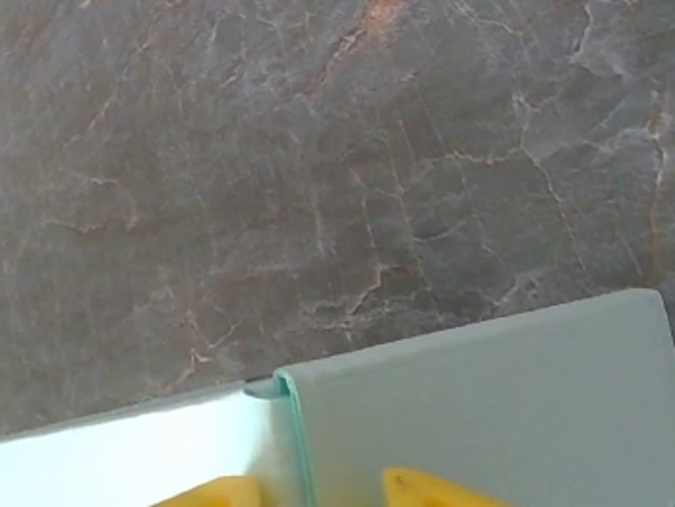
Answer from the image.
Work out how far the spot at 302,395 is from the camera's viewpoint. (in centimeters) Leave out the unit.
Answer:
9.1
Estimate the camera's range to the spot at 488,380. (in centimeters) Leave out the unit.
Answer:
11.5
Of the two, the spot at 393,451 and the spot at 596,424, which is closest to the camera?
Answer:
spot at 393,451
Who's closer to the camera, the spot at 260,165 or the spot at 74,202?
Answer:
spot at 260,165
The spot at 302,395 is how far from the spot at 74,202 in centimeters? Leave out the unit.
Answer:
29.6
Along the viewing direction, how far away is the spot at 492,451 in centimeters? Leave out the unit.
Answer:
11.3
